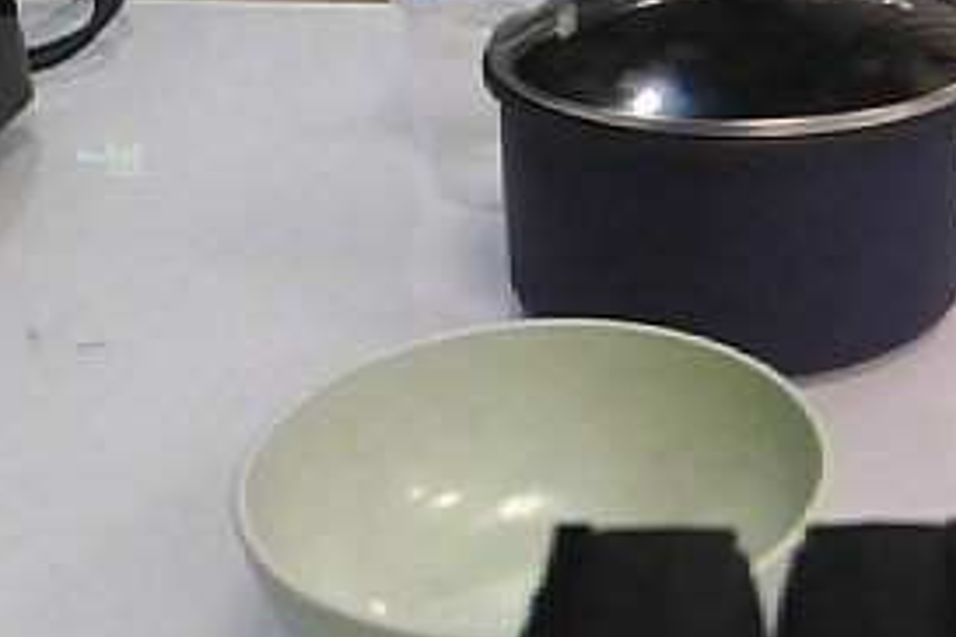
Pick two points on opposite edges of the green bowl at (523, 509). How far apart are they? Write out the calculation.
True size ~ 13.5 cm
Edges: (273, 612), (794, 386)
Size in pixels = sqrt((794 - 273)**2 + (612 - 386)**2) = 568 px
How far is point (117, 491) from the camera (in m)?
0.491
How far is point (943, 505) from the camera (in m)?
0.486
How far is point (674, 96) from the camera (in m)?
0.525
